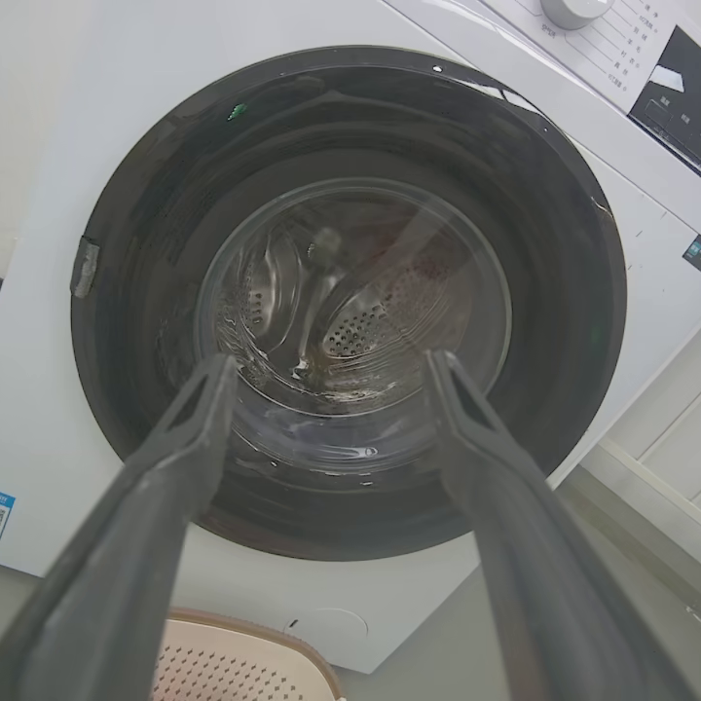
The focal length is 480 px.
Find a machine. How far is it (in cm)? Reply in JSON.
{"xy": [368, 181], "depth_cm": 40.6}
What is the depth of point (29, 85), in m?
0.855
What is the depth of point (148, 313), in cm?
42.0
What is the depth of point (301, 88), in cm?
34.8
